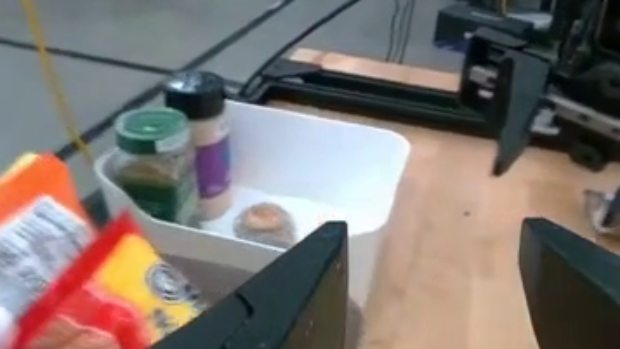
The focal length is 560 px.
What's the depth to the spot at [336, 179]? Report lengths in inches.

18.4 in

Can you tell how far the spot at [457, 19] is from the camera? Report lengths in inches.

126.5 in

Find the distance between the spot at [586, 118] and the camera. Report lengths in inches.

12.2 in

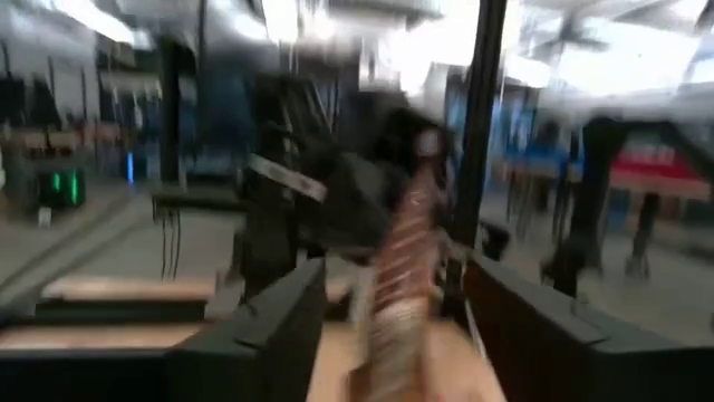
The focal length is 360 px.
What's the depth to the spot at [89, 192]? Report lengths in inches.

176.9 in

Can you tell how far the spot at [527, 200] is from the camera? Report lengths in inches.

174.3 in

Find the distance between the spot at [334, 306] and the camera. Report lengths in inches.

25.0 in

